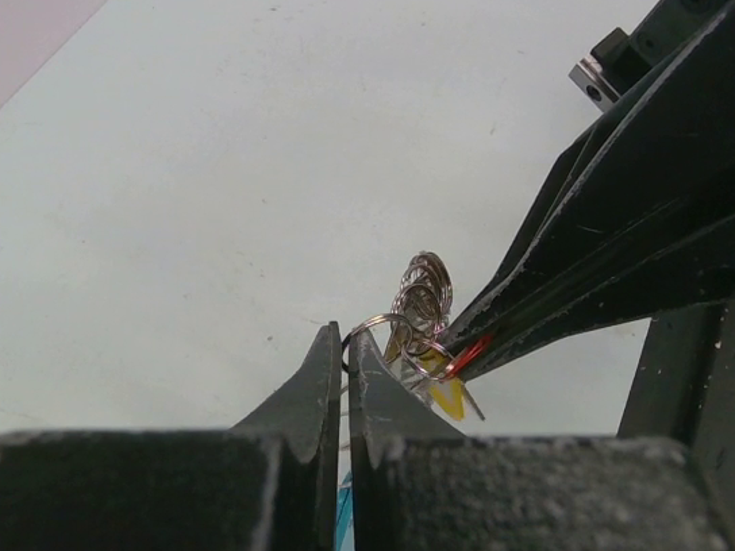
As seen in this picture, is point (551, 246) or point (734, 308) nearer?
point (551, 246)

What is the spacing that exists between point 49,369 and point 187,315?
12.1 centimetres

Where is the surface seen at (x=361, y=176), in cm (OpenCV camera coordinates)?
(-0.6, -8.8, 47.1)

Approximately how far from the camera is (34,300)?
45.8cm

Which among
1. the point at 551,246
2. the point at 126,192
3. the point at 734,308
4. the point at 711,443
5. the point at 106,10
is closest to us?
the point at 551,246

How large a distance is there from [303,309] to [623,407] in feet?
0.773

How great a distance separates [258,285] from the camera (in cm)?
43.2

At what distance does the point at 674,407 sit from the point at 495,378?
0.113m

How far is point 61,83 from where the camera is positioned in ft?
1.976

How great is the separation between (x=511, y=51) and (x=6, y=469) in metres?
0.561

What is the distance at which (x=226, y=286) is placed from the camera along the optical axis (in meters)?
0.436

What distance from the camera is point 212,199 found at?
484 millimetres

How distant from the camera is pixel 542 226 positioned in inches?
5.45

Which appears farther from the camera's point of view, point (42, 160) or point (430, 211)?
point (42, 160)

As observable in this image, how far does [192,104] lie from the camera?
0.550 m

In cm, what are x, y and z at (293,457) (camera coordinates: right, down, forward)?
(-0.6, 1.4, 4.2)

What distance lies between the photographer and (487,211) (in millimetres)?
434

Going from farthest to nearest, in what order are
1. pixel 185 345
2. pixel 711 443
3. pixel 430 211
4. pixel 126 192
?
pixel 126 192, pixel 430 211, pixel 185 345, pixel 711 443

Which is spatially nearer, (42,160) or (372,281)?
(372,281)

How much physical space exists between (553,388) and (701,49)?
0.297m

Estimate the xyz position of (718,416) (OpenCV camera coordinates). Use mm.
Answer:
(219, 88, 333)

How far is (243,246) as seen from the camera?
0.453m

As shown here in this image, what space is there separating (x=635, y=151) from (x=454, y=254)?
0.306 metres
